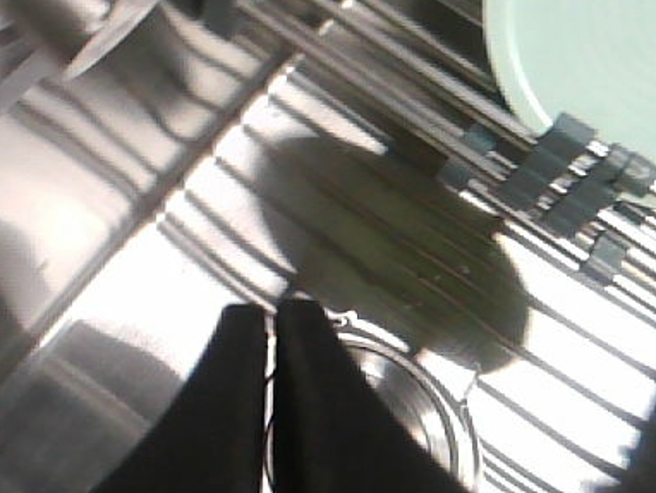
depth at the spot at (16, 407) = 43.3 cm
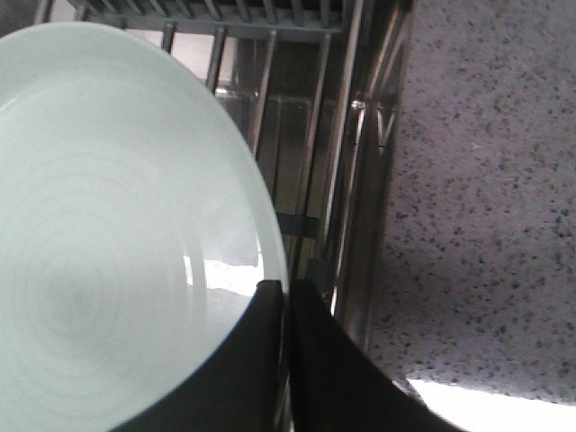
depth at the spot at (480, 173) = 19.5 cm
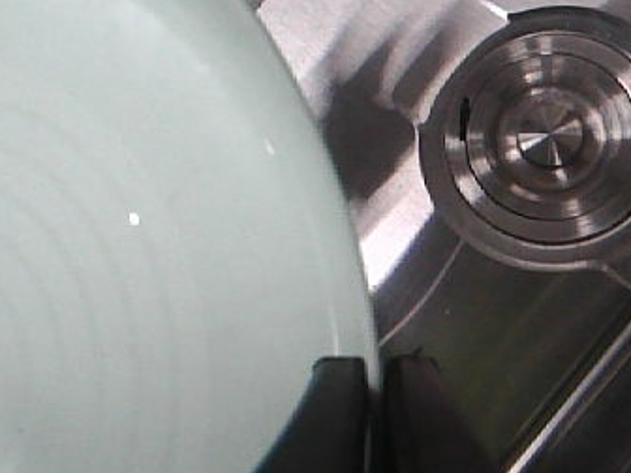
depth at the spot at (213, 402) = 15.8 cm
